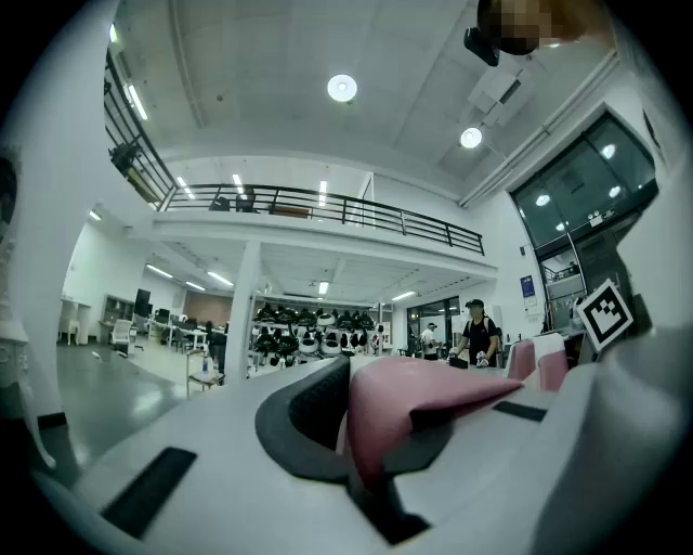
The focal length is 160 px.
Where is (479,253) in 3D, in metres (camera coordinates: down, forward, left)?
(-0.633, 3.689, -3.511)

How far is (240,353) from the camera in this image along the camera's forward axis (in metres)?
1.82

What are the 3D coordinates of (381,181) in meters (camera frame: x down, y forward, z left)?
(-2.392, 3.737, -0.844)

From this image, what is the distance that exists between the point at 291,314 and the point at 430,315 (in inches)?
227.45

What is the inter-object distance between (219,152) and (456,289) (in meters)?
7.60

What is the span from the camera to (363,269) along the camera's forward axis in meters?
3.86

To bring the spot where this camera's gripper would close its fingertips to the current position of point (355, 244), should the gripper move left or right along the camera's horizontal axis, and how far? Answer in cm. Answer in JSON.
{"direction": "right", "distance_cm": 11.7}

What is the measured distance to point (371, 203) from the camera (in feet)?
10.49

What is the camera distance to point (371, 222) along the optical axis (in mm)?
3229

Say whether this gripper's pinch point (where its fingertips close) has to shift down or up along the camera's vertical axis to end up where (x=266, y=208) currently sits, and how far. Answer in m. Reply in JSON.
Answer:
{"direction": "up", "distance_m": 1.313}

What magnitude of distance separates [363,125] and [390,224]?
276.4 centimetres

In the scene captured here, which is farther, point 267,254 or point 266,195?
point 267,254

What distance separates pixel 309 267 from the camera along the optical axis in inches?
156.14

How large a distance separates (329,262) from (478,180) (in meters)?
5.03

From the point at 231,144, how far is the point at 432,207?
5.35 metres

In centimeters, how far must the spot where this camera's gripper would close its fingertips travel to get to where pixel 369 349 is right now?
310.1

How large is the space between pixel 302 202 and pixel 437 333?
612.8 centimetres

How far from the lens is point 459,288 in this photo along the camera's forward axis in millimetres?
4470

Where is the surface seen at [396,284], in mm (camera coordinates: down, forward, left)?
(234, 4770, -1456)

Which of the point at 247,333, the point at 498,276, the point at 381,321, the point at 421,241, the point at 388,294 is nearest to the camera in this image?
the point at 247,333

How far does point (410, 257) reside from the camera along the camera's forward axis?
2.83m

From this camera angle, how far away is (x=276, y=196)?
108.94 inches

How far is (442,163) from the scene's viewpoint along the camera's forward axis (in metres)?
3.92

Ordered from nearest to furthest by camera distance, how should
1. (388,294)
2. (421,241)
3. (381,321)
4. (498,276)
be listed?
(381,321), (421,241), (498,276), (388,294)

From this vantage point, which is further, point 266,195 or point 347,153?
point 347,153

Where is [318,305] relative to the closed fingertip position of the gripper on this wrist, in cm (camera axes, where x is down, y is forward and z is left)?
(47.0, 284.5, 54.3)
